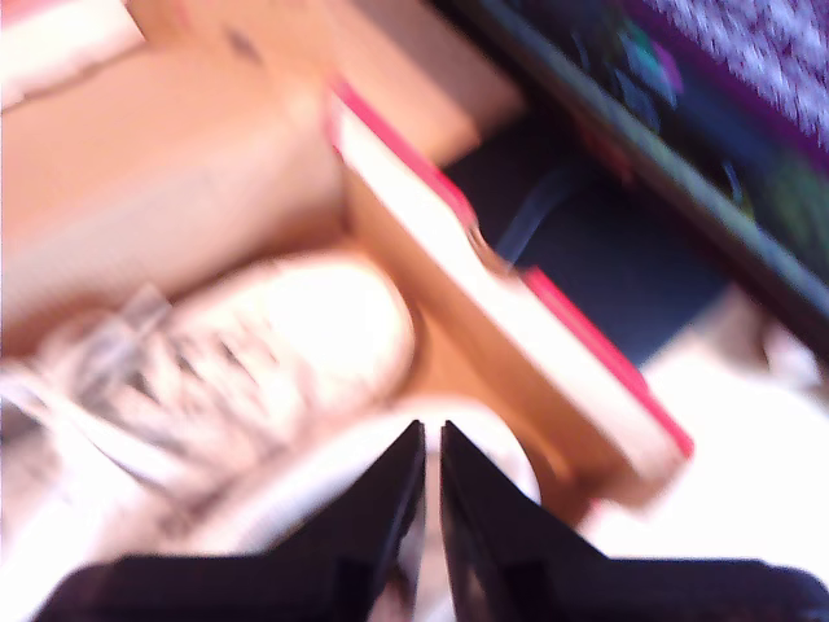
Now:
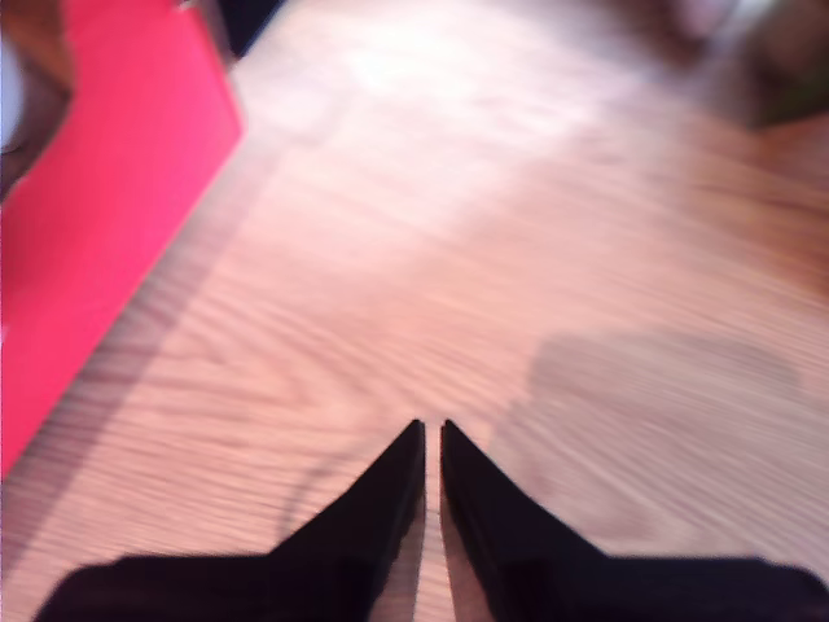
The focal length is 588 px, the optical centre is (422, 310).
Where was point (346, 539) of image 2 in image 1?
on the gripper
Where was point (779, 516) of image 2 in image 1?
out of view
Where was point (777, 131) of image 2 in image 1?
out of view
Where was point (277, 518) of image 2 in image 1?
out of view
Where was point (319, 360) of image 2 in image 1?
out of view
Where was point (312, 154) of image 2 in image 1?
[631, 516]
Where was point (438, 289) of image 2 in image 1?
out of view
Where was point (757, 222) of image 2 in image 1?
out of view
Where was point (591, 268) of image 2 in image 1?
out of view
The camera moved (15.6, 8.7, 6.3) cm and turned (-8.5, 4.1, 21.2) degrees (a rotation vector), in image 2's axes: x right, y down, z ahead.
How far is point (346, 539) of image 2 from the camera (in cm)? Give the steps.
Match in image 1: it moves with the camera, so can't triangulate
Depth by eye ≈ 8.2 cm
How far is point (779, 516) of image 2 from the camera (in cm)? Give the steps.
Match in image 1: out of view, so can't triangulate
Depth by eye ≈ 22.6 cm
